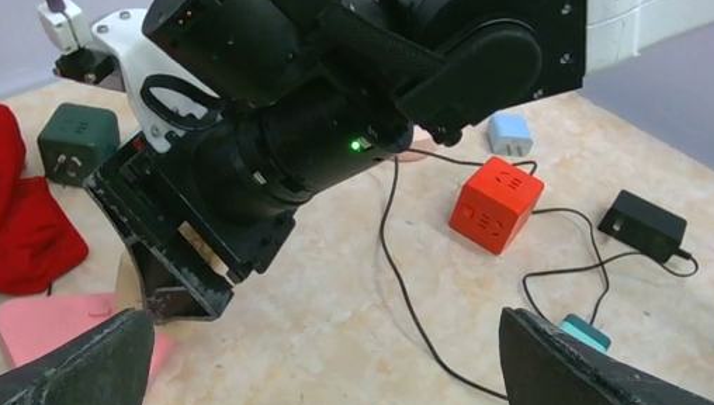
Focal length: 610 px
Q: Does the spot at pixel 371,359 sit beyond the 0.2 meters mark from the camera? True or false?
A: True.
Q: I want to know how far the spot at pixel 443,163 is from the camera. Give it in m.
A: The depth is 0.684 meters.
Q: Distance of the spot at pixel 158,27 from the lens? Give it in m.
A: Estimated at 0.234 meters.
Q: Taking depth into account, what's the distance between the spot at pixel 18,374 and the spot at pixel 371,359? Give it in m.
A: Around 0.409 meters.
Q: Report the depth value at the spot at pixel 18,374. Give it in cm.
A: Depth: 9.4 centimeters.
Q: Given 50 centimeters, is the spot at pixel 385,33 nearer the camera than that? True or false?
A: True.
